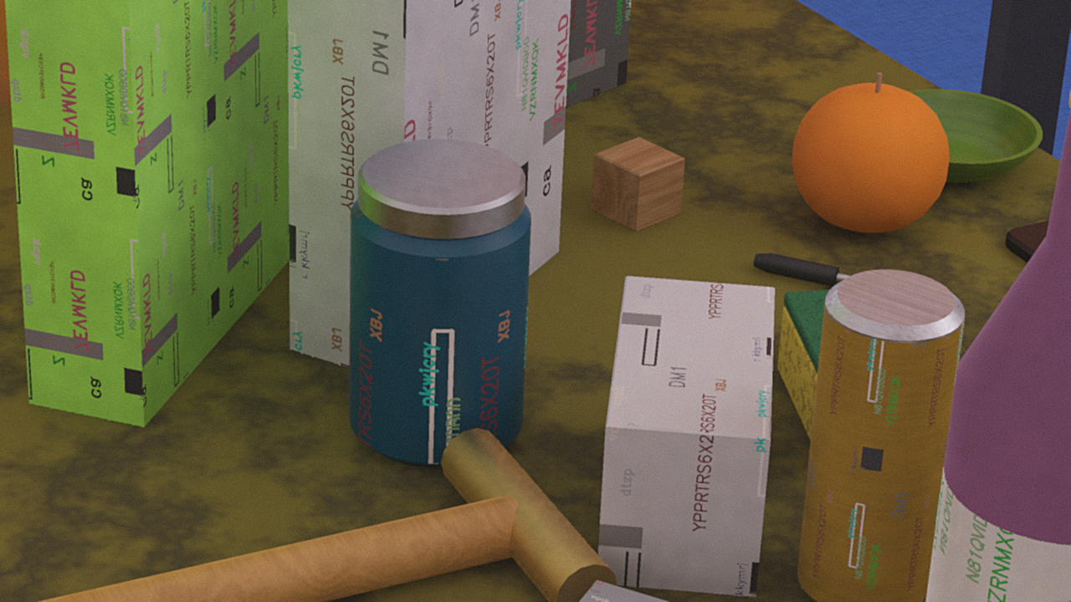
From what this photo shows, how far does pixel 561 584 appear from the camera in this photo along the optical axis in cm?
104.2

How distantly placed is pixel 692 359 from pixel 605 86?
438mm

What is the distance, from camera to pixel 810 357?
1.174 m

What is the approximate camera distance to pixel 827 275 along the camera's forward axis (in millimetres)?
1306

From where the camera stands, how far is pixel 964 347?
4.144 feet

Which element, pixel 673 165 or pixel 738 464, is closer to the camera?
pixel 738 464

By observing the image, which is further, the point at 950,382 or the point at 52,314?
the point at 52,314

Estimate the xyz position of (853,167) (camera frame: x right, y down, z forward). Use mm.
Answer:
(156, -66, 1321)

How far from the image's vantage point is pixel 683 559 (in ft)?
3.507

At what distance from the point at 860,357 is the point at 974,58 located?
9.928 ft

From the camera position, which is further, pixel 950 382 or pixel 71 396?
pixel 71 396

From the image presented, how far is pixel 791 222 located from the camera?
1371 mm

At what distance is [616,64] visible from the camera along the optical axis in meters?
1.503

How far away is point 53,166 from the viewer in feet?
3.683

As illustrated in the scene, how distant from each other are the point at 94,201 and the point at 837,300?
32.0 centimetres

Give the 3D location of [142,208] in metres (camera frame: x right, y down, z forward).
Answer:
(-0.165, -0.039, 1.126)

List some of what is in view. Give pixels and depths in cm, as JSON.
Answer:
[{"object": "jar", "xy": [438, 298], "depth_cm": 110.5}, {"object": "block", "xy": [637, 184], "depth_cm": 134.1}]

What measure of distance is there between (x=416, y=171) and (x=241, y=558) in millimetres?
184
